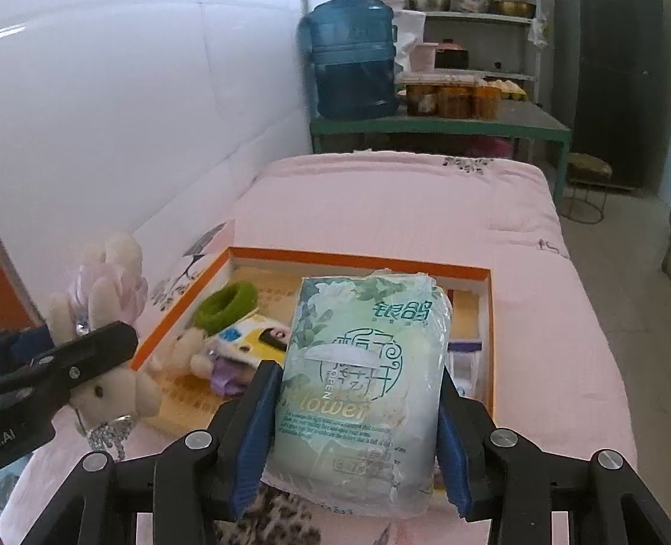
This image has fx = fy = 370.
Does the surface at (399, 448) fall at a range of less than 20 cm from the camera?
yep

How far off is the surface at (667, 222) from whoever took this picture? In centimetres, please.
roughly 137.9 cm

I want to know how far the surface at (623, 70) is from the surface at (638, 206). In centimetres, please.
roughly 79.5 cm

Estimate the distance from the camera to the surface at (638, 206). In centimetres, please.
roughly 154.8 cm

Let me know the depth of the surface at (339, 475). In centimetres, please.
roughly 8.7 cm

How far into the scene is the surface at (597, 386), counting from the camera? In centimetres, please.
roughly 24.7 cm

